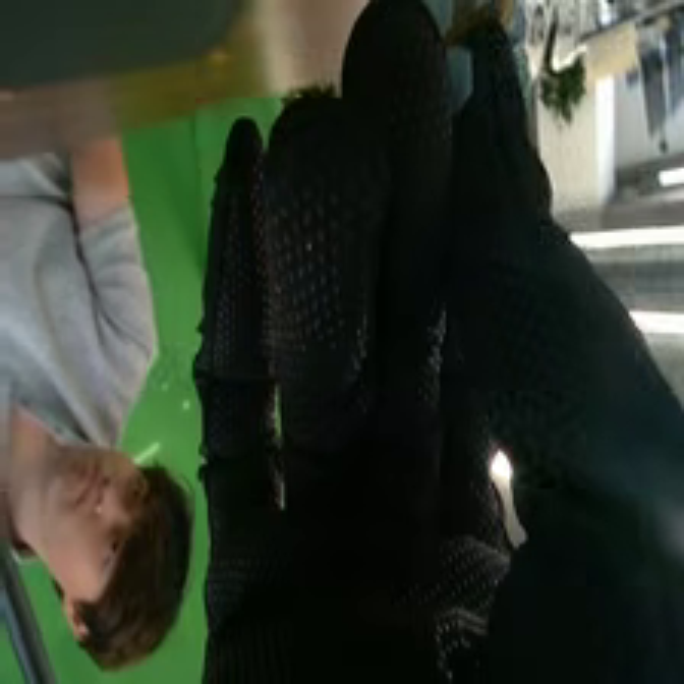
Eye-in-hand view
**Question:** Give me the depth of point (132,346).
(a) 67.9 cm (b) 41.3 cm
**Answer:** (a) 67.9 cm

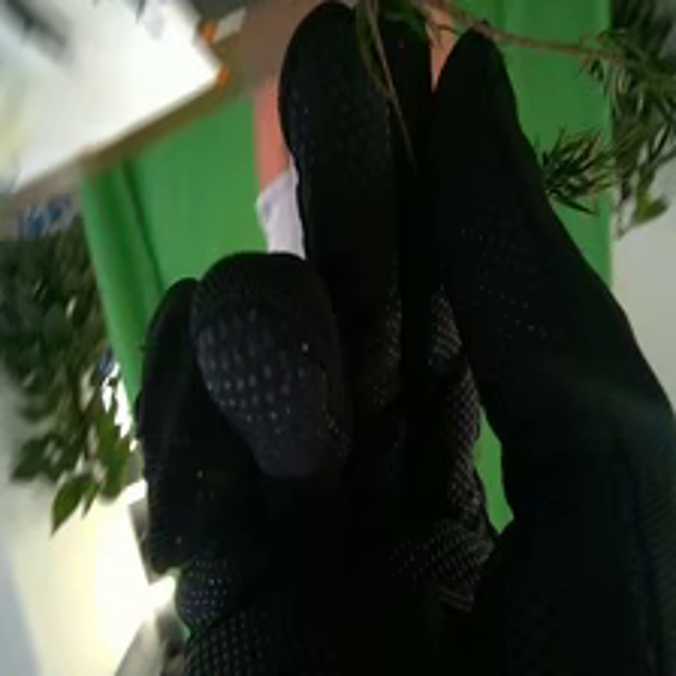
**Question:** Give me the depth of point (170,104).
(a) 18.1 cm (b) 56.4 cm (c) 32.0 cm
**Answer:** (c) 32.0 cm

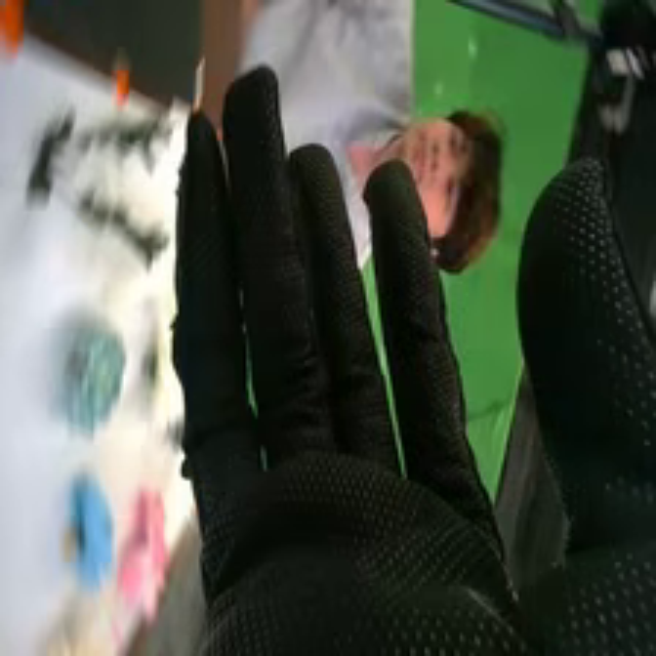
**Question:** Give me the depth of the teal flower seen at (95,373).
(a) 25.2 cm (b) 70.0 cm (c) 42.0 cm
**Answer:** (a) 25.2 cm

